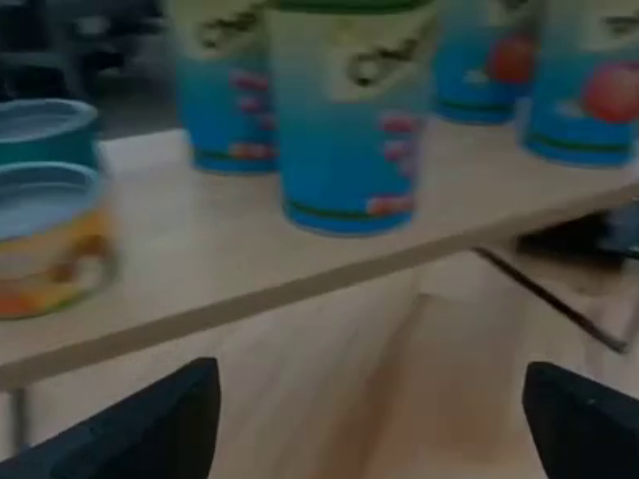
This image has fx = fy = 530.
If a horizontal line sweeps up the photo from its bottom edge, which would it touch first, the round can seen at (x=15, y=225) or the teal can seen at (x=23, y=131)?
The round can.

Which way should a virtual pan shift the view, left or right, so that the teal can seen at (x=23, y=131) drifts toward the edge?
Right.

